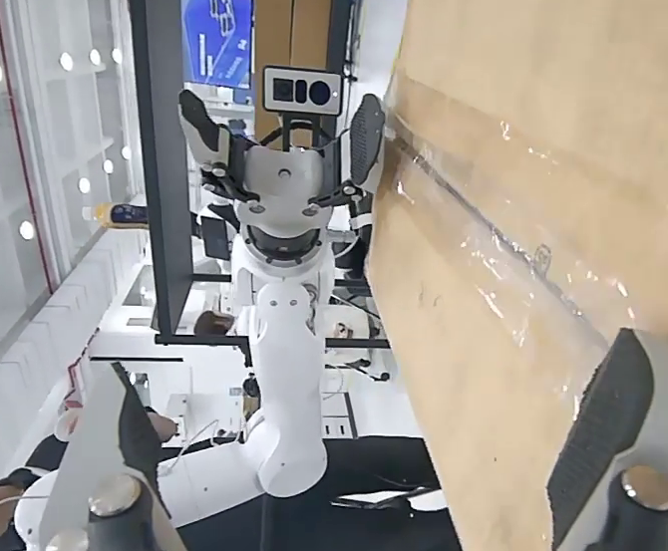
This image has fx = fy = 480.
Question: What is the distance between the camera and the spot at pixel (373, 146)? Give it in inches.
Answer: About 12 in

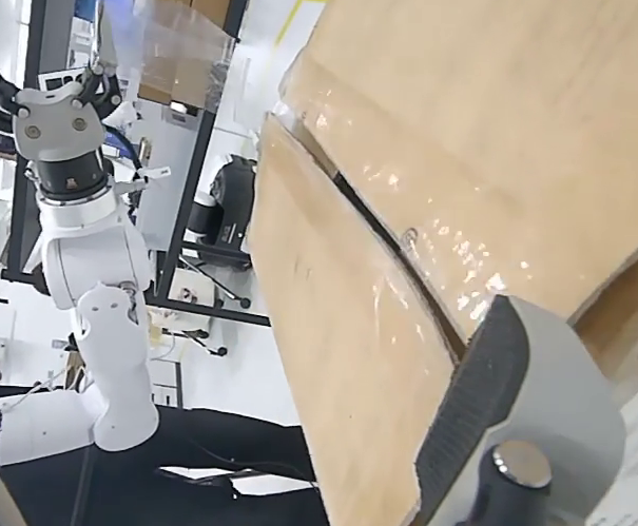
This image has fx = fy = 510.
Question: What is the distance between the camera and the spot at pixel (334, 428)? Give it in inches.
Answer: About 9 in

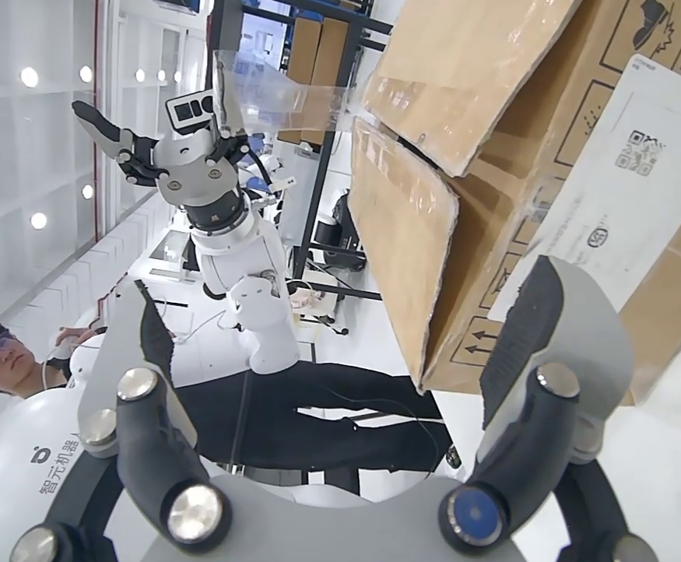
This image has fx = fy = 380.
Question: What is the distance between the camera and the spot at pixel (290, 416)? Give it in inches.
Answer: About 43 in

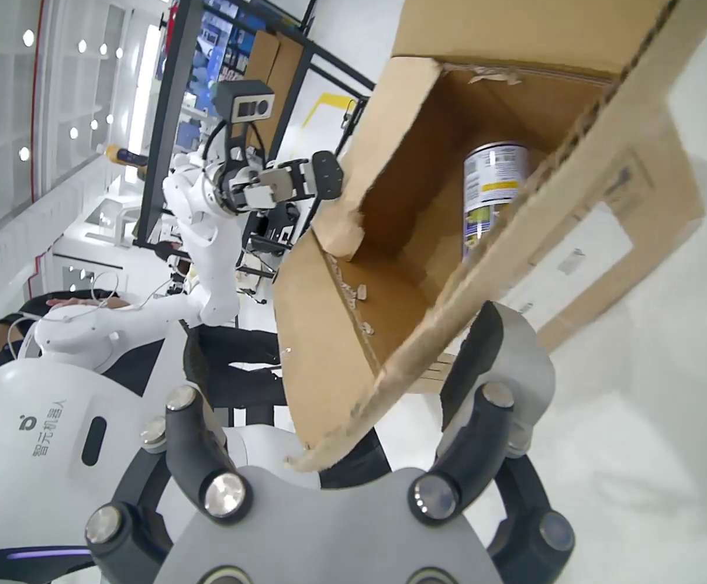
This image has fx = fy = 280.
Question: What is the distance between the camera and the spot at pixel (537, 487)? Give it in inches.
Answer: About 3 in

